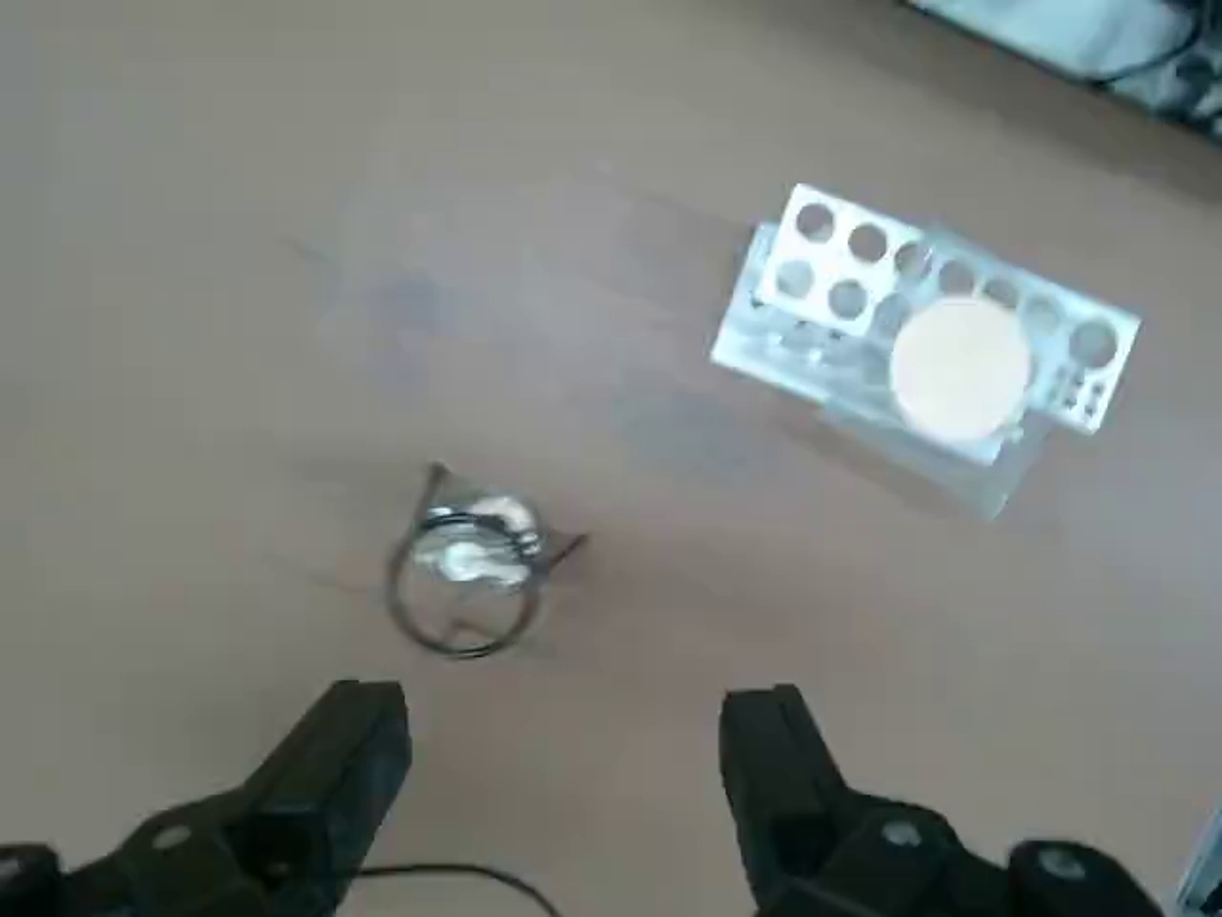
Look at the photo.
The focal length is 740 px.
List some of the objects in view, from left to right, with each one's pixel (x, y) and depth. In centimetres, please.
black wire ring: [501, 875]; 55.0 cm
white round disc: [508, 509]; 49.5 cm
perforated metal plate: [831, 260]; 41.8 cm
perforated metal plate: [841, 373]; 51.8 cm
white round disc: [961, 367]; 42.4 cm
perforated metal plate: [1081, 346]; 43.0 cm

